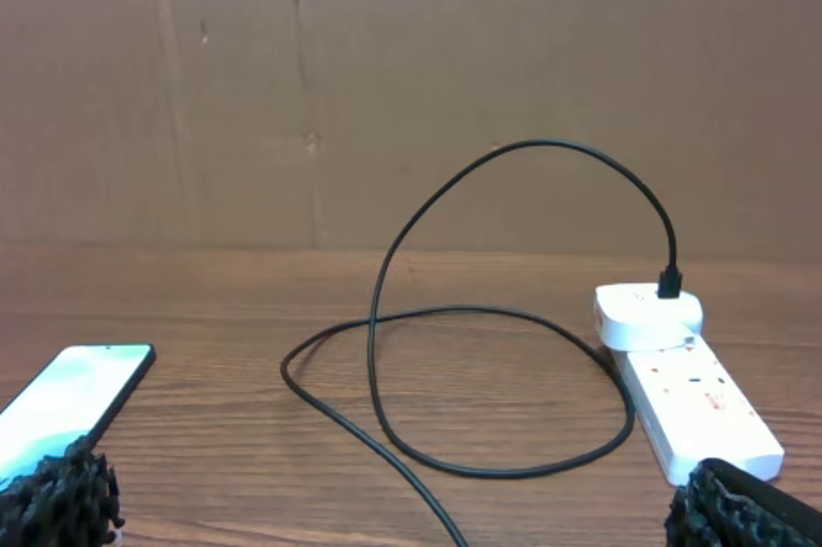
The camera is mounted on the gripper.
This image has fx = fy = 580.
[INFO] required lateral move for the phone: Left
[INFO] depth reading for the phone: 387 mm
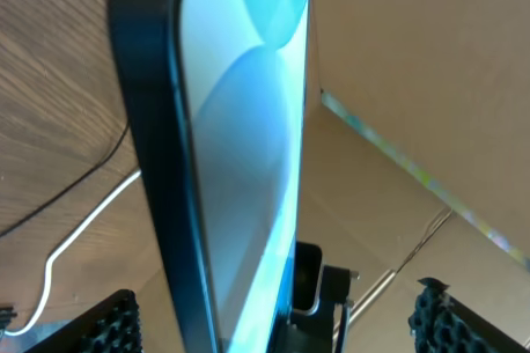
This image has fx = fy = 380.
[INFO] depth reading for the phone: 44 mm
